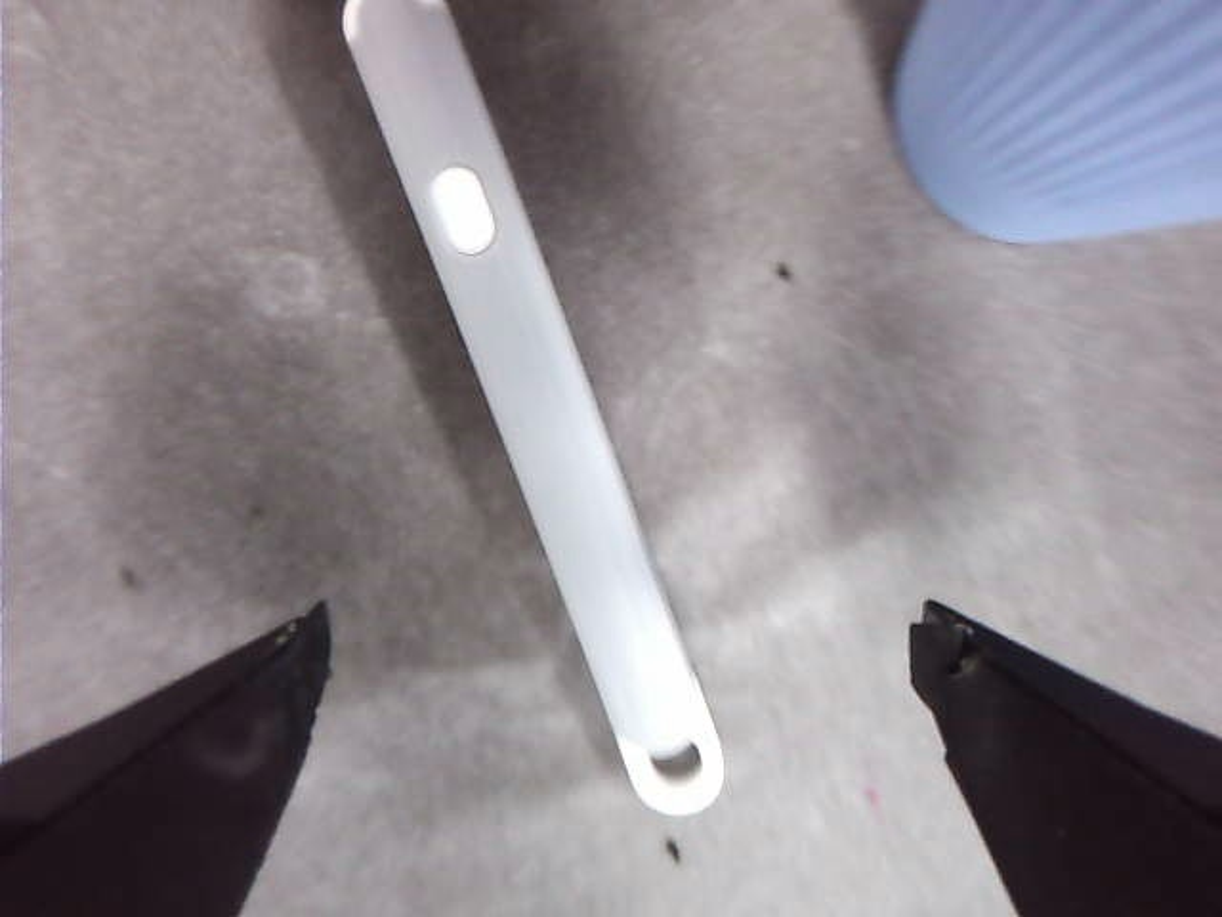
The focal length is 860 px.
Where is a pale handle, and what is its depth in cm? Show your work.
Position in the image: (535, 381)
Endpoints: (494, 417), (587, 382)
Size in pixels = √((587 − 494)² + (417 − 382)²) = 99 px
Physical size ≈ 1.9 cm
Depth = focal length × physical size ÷ size in pixels = 860 × 1.9 ÷ 99 = 16.5 cm
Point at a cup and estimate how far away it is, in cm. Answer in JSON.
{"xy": [1072, 115], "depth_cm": 11.7}
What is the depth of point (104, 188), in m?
0.175
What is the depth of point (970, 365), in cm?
18.1
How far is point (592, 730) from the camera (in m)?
0.180
